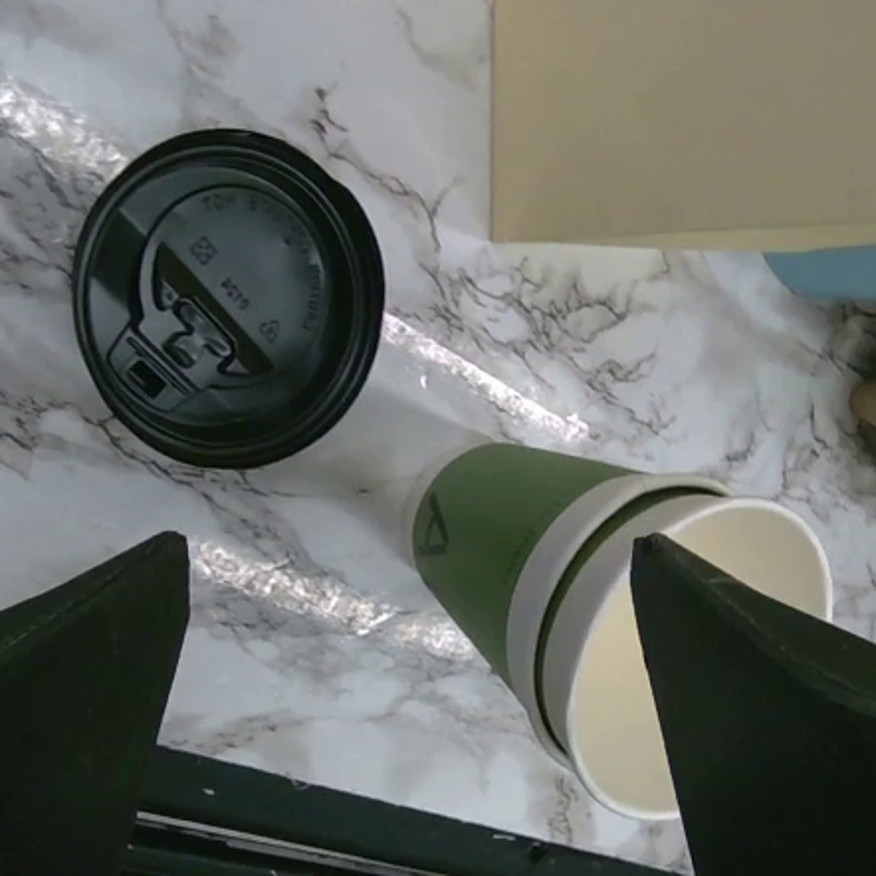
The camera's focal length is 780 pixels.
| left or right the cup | right |
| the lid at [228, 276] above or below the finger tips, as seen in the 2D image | above |
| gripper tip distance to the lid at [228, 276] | 4.6 inches |
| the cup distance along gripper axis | 1.5 inches |
